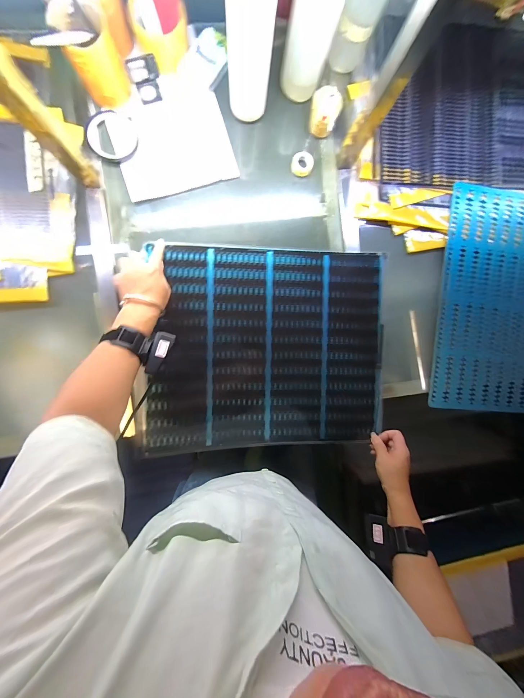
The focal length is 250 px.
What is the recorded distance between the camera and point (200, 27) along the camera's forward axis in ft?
1.540

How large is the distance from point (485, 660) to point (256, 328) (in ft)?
1.717

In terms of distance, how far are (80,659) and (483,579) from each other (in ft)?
4.063

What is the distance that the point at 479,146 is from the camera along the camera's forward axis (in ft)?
1.757

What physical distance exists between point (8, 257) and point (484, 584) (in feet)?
5.146

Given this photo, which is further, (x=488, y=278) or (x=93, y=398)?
(x=488, y=278)

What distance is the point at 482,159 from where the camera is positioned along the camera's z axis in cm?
54.3

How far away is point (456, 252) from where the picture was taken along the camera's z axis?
0.544m

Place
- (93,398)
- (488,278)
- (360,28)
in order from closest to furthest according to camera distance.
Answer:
1. (93,398)
2. (360,28)
3. (488,278)

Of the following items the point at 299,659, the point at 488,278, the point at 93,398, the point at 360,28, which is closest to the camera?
the point at 299,659

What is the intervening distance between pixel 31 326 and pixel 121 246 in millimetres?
251

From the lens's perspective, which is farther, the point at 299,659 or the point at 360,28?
the point at 360,28

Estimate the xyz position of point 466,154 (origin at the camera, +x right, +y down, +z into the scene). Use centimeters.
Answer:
(43.9, -41.7, 53.1)

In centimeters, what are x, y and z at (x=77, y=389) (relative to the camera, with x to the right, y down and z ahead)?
(-23.2, 5.1, 31.2)

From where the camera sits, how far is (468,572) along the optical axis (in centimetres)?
86.6

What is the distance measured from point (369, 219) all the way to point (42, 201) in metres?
0.632

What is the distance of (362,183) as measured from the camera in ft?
1.696

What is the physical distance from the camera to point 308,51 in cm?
43.7

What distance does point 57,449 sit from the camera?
0.798 ft

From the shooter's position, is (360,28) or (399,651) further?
(360,28)

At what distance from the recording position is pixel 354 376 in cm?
53.3

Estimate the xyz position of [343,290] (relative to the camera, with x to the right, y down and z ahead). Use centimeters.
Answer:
(17.1, -12.4, 52.4)

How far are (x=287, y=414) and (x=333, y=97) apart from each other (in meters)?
0.615
